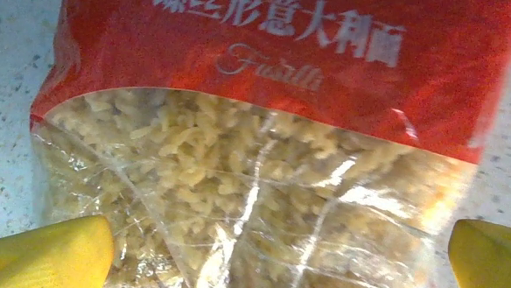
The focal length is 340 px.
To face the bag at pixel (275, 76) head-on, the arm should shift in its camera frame up.
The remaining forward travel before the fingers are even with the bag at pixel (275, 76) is 2.3 centimetres.
